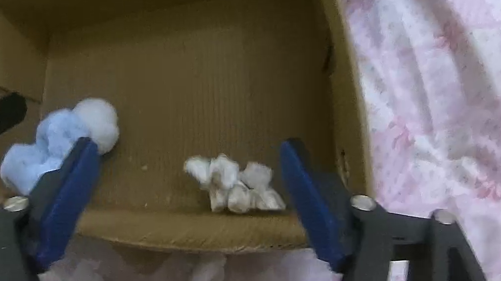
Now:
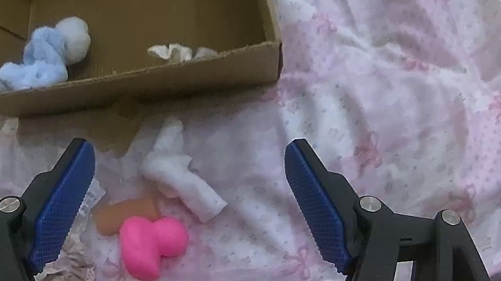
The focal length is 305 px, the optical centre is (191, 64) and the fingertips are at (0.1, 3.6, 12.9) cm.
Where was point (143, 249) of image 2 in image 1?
out of view
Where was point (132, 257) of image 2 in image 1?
out of view
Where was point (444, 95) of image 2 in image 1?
out of view
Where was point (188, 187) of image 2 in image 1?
out of view
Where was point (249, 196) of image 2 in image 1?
out of view
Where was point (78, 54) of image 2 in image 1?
[103, 149]
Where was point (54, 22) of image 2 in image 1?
[74, 103]
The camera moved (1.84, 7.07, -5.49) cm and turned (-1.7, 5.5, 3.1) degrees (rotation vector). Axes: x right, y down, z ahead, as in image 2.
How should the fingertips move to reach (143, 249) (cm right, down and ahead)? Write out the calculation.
Same point in image 1: out of view, so can't triangulate
Depth ~ 15.7 cm
Right of the camera ~ -2.9 cm
Down from the camera ~ 11.1 cm
From the fingertips = (right, down, depth) - fingertips = (-2.9, 11.1, 15.7) - (0.1, 3.6, 12.9) = (-3.0, 7.5, 2.8) cm
Is that point where the fingertips would close? no
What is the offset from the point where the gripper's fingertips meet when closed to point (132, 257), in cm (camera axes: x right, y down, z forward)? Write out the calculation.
Same point in image 1: out of view, so can't triangulate
Depth ~ 15.3 cm
Right of the camera ~ -3.6 cm
Down from the camera ~ 11.5 cm
From the fingertips = (right, down, depth) - fingertips = (-3.6, 11.5, 15.3) - (0.1, 3.6, 12.9) = (-3.7, 7.9, 2.4) cm
Is that point where the fingertips would close? no
